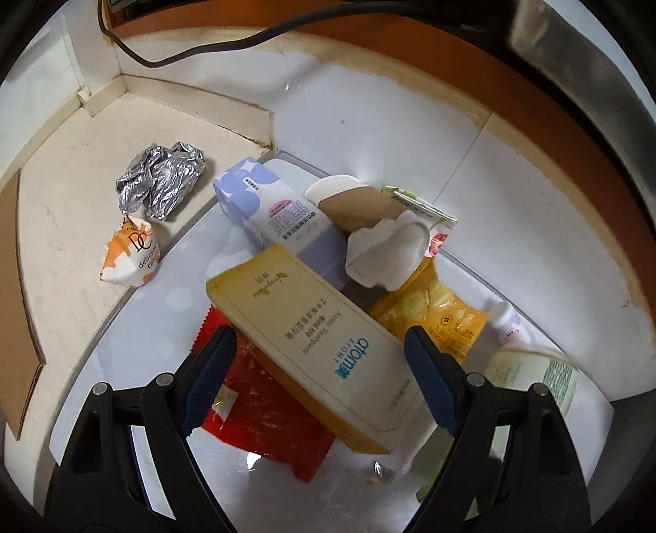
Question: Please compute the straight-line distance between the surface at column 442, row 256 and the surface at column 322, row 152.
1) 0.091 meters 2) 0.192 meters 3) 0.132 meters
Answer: 3

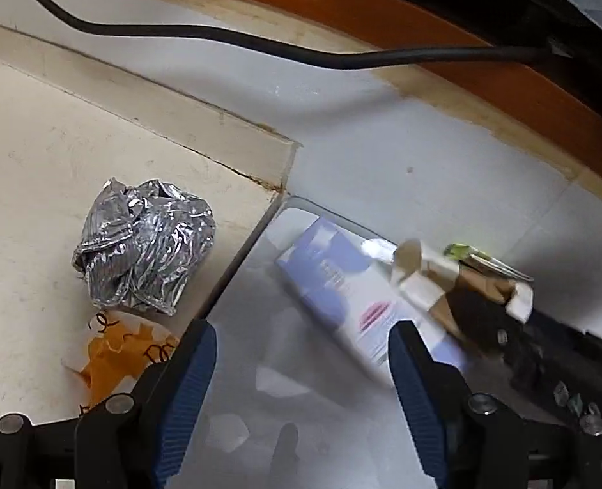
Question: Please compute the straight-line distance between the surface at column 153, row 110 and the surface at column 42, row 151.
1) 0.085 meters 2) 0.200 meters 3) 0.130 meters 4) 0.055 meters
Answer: 1

